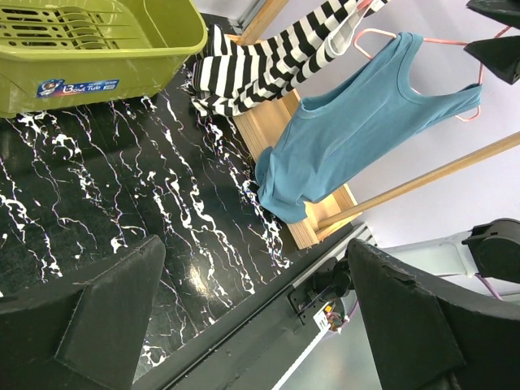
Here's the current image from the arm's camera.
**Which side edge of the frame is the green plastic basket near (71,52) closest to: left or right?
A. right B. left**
B.

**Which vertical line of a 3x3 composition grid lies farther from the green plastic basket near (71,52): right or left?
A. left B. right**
B.

